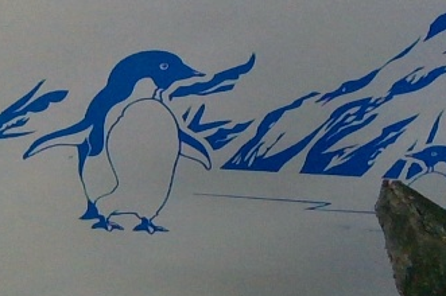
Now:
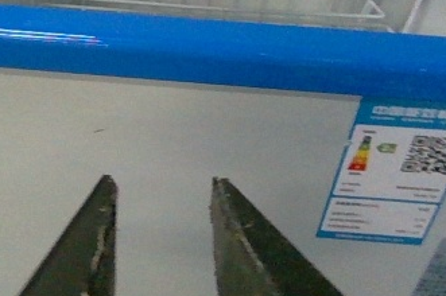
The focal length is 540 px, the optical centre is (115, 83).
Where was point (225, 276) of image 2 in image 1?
on the gripper
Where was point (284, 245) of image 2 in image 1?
on the gripper
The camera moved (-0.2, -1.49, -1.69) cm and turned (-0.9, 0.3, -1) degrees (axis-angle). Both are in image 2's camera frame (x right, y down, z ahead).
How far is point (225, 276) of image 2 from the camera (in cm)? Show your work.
Same point in image 1: it moves with the camera, so can't triangulate
Depth ≈ 8.8 cm
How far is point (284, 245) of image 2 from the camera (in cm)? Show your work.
Same point in image 1: it moves with the camera, so can't triangulate
Depth ≈ 7.9 cm
